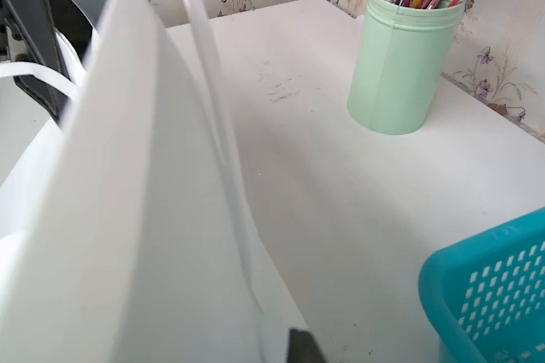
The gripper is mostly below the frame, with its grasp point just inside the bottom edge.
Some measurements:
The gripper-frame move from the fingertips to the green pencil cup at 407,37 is 0.177 m to the right, 0.003 m up and 0.344 m forward.
